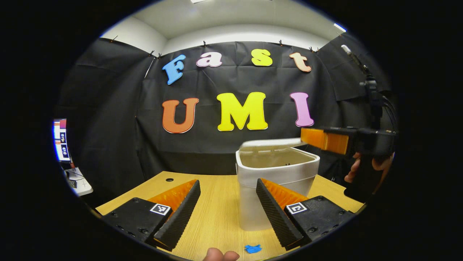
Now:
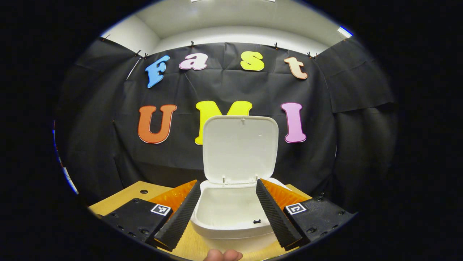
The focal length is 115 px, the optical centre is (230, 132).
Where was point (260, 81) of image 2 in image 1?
[270, 75]
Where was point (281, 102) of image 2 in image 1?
[290, 92]
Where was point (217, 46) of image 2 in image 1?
[228, 45]
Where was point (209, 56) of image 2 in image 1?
[222, 54]
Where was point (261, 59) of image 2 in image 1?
[269, 56]
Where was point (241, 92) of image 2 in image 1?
[255, 85]
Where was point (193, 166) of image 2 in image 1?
[218, 150]
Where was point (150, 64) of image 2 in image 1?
[166, 63]
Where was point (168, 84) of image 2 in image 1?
[187, 80]
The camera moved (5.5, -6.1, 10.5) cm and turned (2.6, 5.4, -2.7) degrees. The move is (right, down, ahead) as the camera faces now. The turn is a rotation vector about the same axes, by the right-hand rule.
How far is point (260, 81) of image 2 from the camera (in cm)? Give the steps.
In image 1: (270, 75)
Lens distortion: too large to triangulate
Depth ≈ 70.4 cm
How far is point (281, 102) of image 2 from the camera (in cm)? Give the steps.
In image 1: (290, 92)
Lens distortion: too large to triangulate
Depth ≈ 68.4 cm
